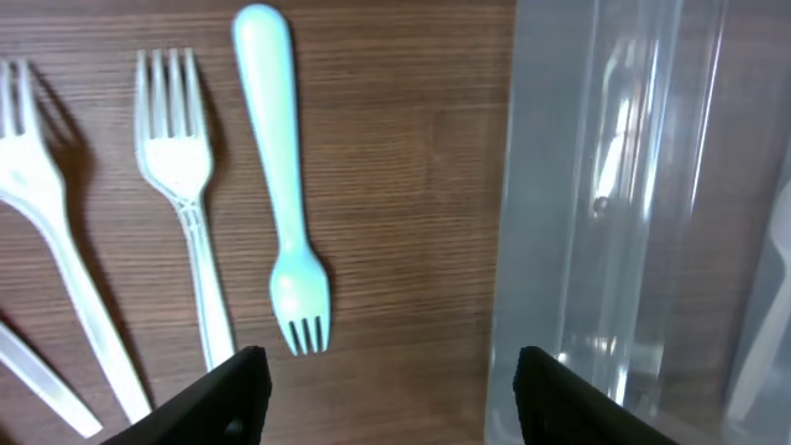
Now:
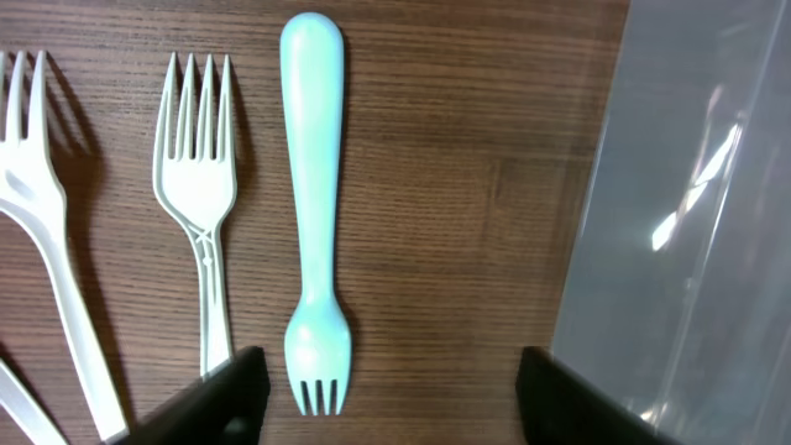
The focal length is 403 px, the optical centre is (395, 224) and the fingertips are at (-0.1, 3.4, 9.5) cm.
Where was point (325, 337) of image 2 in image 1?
[305, 283]
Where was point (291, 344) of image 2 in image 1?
[276, 293]
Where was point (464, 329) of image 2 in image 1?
[423, 262]
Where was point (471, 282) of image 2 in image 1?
[423, 220]
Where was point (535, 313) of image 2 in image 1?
[480, 241]
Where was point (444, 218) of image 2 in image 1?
[393, 168]
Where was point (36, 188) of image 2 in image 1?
[36, 181]
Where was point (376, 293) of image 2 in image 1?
[344, 240]
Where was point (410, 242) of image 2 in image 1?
[368, 192]
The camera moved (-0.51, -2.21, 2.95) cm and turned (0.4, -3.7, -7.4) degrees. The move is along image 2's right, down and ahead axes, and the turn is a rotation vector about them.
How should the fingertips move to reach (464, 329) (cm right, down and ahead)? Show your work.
Same point in image 1: (423, 262)
Lens distortion: small
Corrected for the turn = (423, 262) rotated by (-0.4, 3.7, 7.4) degrees = (444, 270)
Disparity in y = 270 − 329 = -59 px
Pixels from centre = 270 − 224 = 46 px
Depth = (focal length × move down − pixels from centre × move ahead) ÷ disparity = (403 × (-2.21) − 46 × 2.95) ÷ (-59) = (-890.63 − 135.7) ÷ (-59) = -1026.33 ÷ (-59) = 17.4 cm
Right of the camera = (x − centre x) × depth ÷ focal length = (464 − 395) × 17.4 ÷ 403 = 3.0 cm
Down from the camera = (y − centre y) × depth ÷ focal length = (329 − 224) × 17.4 ÷ 403 = 4.5 cm
From the fingertips = (right, down, depth) − fingertips = (3.0, 4.5, 17.4) − (-0.1, 3.4, 9.5) = (3.1, 1.1, 7.9) cm
Between the fingers? no
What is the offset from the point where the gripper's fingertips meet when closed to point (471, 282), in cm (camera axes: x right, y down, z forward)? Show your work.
Same point in image 1: (423, 220)
Lens distortion: small
Corrected for the turn = (423, 220) rotated by (-0.4, 3.7, 7.4) degrees = (449, 228)
Disparity in y = 228 − 282 = -54 px
Pixels from centre = 228 − 224 = 4 px
Depth = (focal length × move down − pixels from centre × move ahead) ÷ disparity = (403 × (-2.21) − 4 × 2.95) ÷ (-54) = (-890.63 − 11.8) ÷ (-54) = -902.43 ÷ (-54) = 16.7 cm
Right of the camera = (x − centre x) × depth ÷ focal length = (471 − 395) × 16.7 ÷ 403 = 3.1 cm
Down from the camera = (y − centre y) × depth ÷ focal length = (282 − 224) × 16.7 ÷ 403 = 2.4 cm
From the fingertips = (right, down, depth) − fingertips = (3.1, 2.4, 16.7) − (-0.1, 3.4, 9.5) = (3.2, -1.0, 7.2) cm
Between the fingers? no
